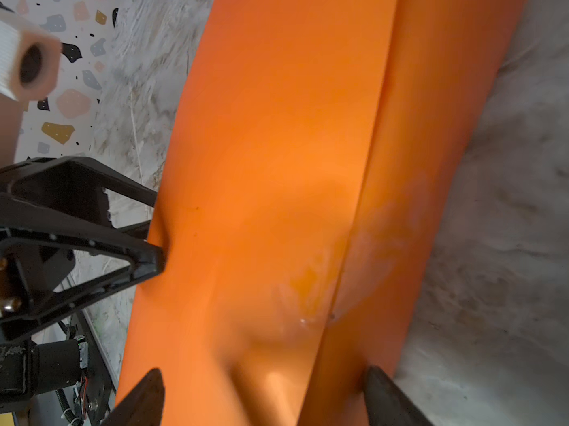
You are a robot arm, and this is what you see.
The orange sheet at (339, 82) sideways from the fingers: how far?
2.1 cm to the right.

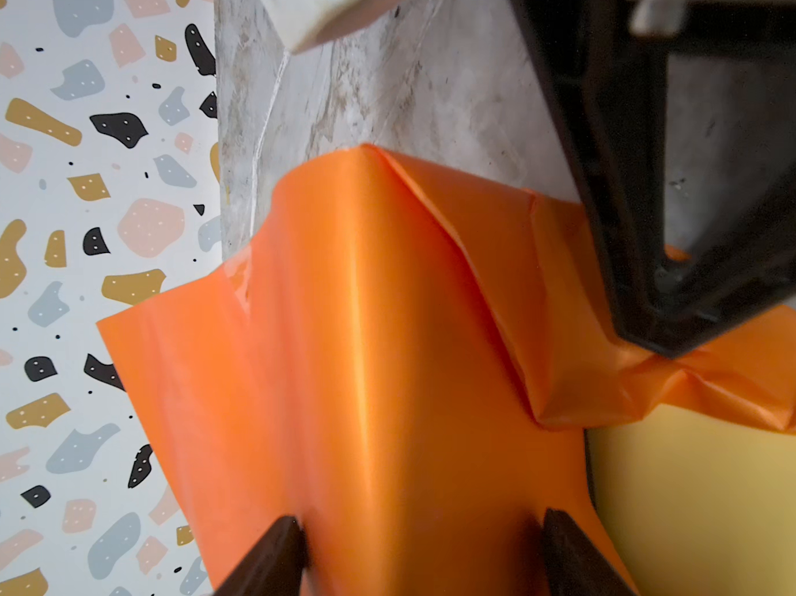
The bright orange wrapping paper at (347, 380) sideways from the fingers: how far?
1.3 cm to the left.

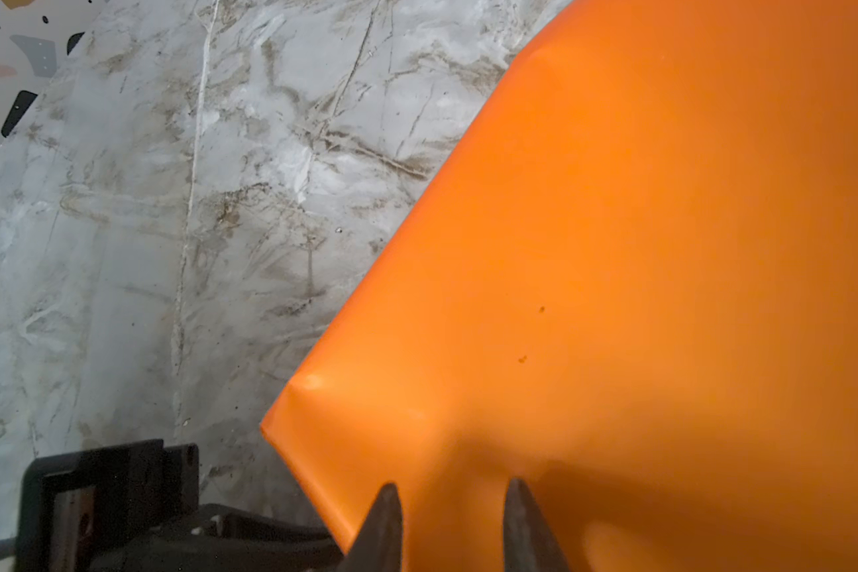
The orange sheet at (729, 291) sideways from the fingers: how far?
5.3 cm to the right.

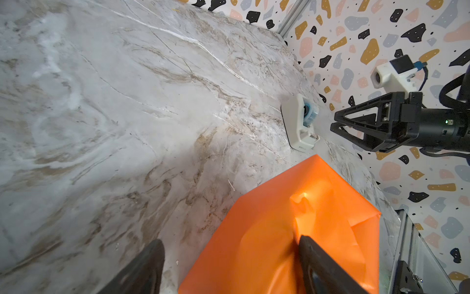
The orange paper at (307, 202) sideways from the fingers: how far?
5.1 cm to the right.

